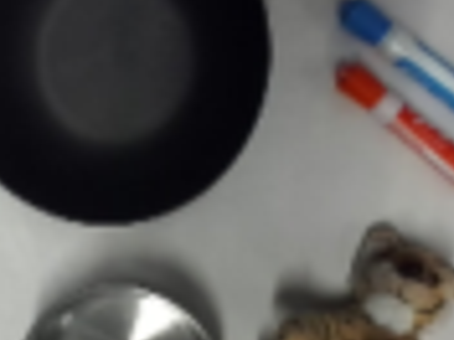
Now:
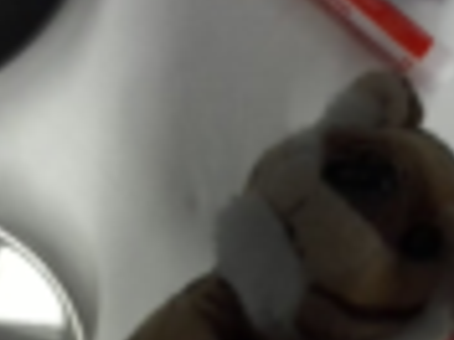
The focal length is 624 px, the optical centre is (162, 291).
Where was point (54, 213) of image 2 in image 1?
[196, 282]
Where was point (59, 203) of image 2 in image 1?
[200, 275]
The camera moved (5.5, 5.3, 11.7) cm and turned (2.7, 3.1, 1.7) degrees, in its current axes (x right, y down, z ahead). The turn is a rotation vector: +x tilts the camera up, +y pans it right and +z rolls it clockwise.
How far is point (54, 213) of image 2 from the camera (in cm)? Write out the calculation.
Same point in image 1: (196, 282)
Lens distortion: small
With the camera's turn undone = (196, 282) rotated by (-2.7, -3.1, -1.7) degrees = (162, 311)
Disparity in x = 162 - 54 = 108 px
Pixels from centre = 162 - 162 = 0 px
Depth = (focal length * move right - pixels from centre * move ahead) / disparity = (624 * 5.5 - 0 * 11.7) / 108 = (3432 - 0) / 108 = 3432 / 108 = 31.8 cm
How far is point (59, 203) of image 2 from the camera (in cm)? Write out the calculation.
Same point in image 1: (200, 275)
Lens distortion: small
With the camera's turn undone = (200, 275) rotated by (-2.7, -3.1, -1.7) degrees = (166, 304)
Disparity in x = 166 - 59 = 107 px
Pixels from centre = 166 - 162 = 4 px
Depth = (focal length * move right - pixels from centre * move ahead) / disparity = (624 * 5.5 - 4 * 11.7) / 107 = (3432 - 46.8) / 107 = 3385.2 / 107 = 31.6 cm
